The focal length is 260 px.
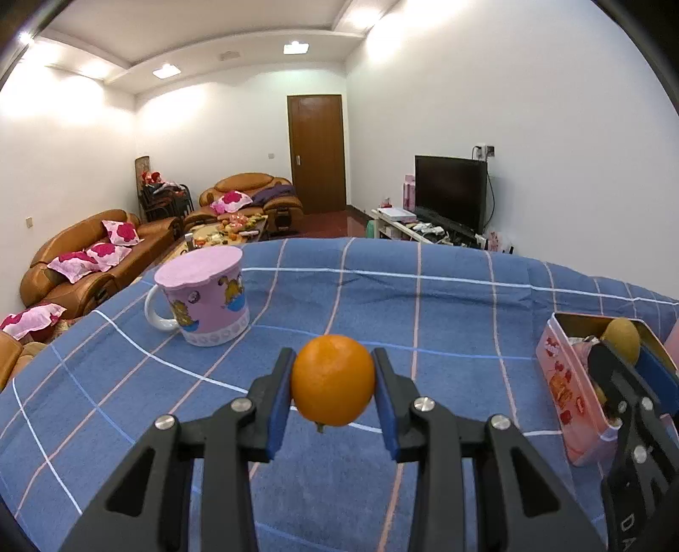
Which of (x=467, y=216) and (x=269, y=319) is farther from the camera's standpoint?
(x=467, y=216)

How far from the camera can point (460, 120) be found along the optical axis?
139.9 centimetres

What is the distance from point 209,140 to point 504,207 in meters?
4.108

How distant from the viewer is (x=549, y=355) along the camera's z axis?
0.179 meters

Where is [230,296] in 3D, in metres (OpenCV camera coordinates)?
(-0.103, 0.006, 0.250)

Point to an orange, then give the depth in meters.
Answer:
[333,379], 0.094 meters

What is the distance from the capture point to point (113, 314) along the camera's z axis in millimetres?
257

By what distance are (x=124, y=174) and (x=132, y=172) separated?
0.235 metres

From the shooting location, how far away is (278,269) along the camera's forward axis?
34.2cm

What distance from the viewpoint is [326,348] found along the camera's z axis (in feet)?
0.334

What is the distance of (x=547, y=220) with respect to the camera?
3.127 feet

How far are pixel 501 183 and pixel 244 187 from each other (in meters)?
3.305

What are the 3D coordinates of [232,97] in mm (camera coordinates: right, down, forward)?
(-1593, -3106, 3095)

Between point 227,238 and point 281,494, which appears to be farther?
point 227,238

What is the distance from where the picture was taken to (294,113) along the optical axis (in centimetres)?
348.1

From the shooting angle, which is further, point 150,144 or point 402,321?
point 150,144

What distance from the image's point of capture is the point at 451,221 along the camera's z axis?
1.598 meters

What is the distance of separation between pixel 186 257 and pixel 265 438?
0.266 metres
